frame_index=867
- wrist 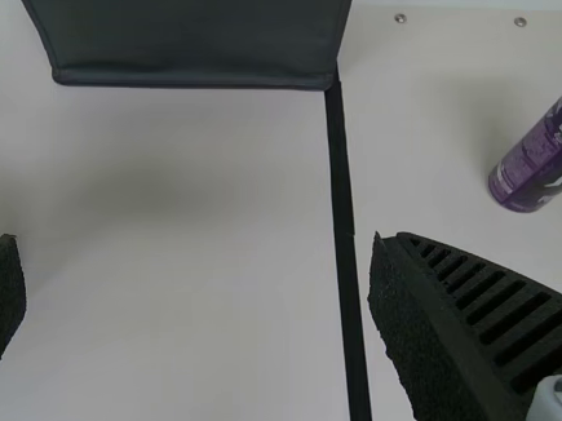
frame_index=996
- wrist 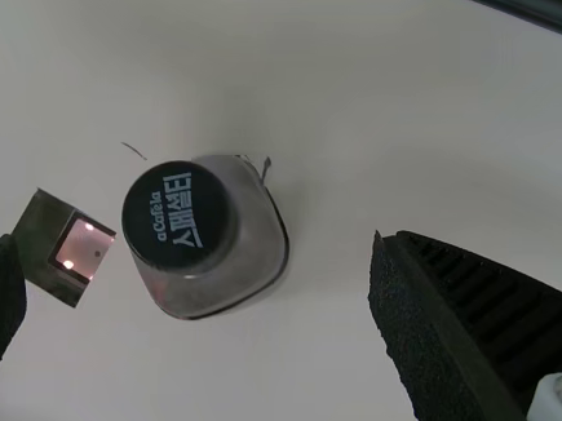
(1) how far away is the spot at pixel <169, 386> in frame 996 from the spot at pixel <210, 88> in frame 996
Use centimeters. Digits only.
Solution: 20.3
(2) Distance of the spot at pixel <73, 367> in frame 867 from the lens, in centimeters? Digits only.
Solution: 40.0
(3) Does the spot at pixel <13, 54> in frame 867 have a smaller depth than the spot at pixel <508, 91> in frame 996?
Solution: Nope.
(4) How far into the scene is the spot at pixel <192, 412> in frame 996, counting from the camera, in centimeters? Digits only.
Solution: 31.5
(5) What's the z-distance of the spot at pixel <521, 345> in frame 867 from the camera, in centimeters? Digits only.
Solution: 8.1
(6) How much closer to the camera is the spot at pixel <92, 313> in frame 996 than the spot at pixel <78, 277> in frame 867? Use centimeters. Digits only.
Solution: 10.4
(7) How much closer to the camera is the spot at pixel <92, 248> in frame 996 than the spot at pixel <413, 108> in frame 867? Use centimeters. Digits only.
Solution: 21.3
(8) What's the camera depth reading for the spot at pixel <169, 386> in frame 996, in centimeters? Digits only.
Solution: 31.8
